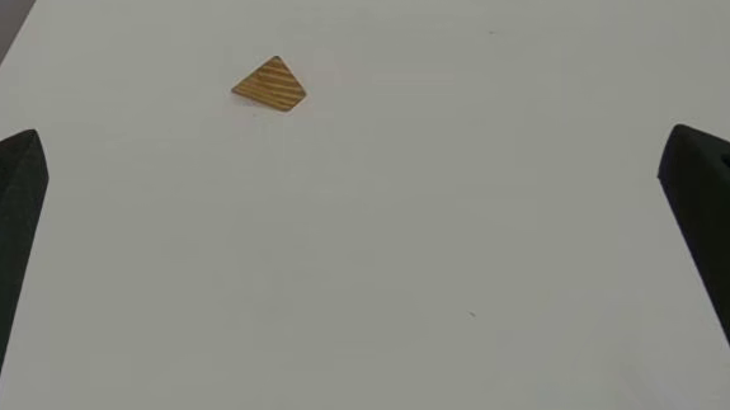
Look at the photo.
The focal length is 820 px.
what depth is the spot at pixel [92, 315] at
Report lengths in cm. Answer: I'd estimate 41.3 centimetres.
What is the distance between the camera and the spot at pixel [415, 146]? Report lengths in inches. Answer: It's about 20.5 inches away.
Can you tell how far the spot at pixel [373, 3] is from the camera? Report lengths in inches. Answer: 25.8 inches.
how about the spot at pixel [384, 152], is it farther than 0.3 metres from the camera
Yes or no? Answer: Yes.
